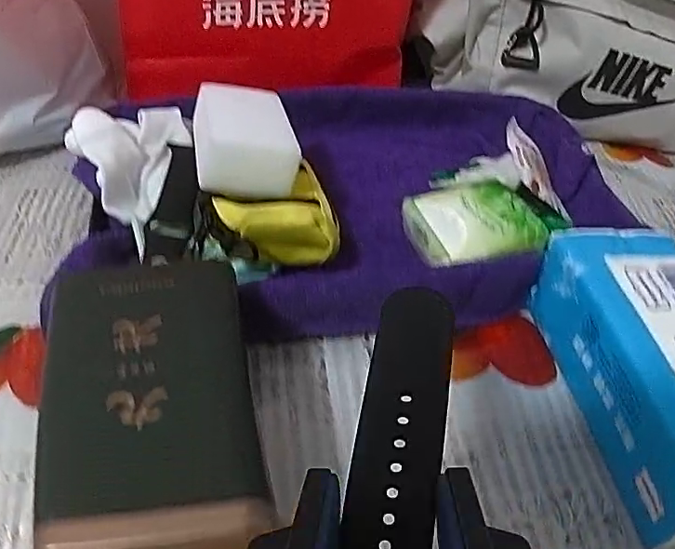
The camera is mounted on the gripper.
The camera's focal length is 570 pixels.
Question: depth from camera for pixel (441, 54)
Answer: 0.471 metres

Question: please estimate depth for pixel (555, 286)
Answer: 0.280 metres

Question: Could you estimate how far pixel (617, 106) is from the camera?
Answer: 0.464 metres

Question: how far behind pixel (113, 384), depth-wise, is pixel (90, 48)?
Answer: 0.218 metres

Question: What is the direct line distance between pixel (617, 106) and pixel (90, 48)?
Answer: 0.454 metres

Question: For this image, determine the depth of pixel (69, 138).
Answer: 0.313 metres

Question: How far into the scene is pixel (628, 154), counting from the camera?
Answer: 0.493 metres

